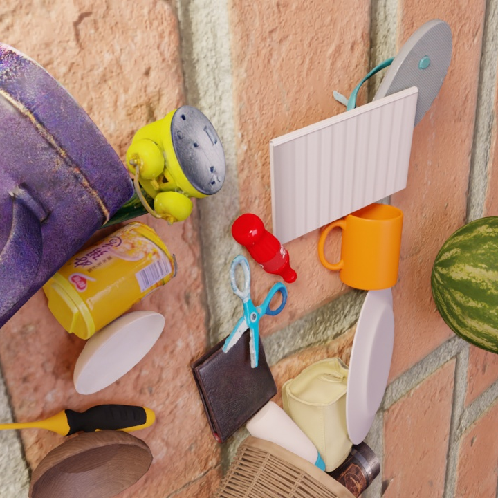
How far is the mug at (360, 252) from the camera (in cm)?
83.6
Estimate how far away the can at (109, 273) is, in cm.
56.7
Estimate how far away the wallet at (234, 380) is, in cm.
75.8
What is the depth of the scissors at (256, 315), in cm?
74.6
